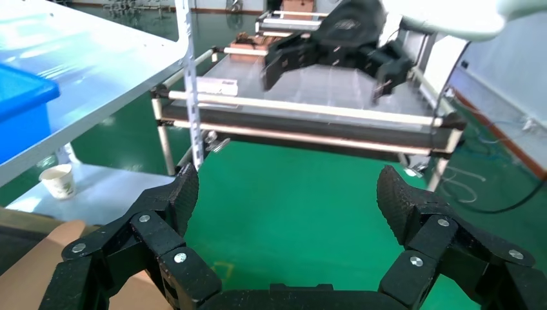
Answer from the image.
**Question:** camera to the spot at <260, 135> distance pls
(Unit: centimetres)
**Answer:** 109.3 centimetres

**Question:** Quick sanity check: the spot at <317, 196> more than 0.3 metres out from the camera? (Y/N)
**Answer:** Y

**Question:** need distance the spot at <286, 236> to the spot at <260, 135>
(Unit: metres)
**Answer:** 0.574 metres

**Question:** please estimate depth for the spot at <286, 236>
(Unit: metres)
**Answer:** 0.581 metres

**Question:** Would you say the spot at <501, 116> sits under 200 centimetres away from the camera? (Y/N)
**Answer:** N

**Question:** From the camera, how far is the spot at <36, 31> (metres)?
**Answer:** 0.601 metres

